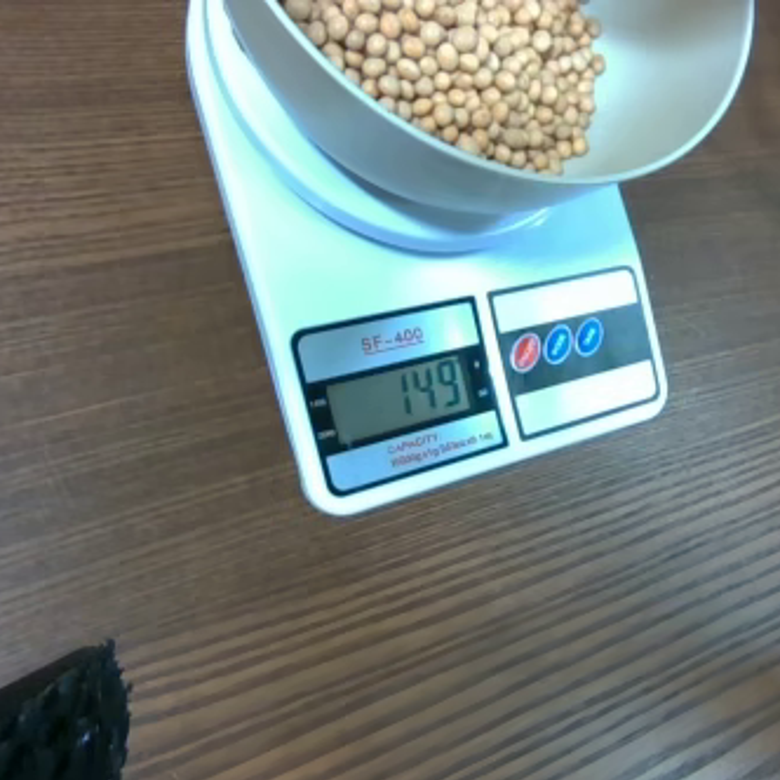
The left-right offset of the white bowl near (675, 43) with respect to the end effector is 61 millimeters to the right.
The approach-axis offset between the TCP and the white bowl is 219 millimeters.
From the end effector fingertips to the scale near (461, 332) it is 187 millimeters.
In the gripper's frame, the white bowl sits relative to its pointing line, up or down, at 75 millimeters up.
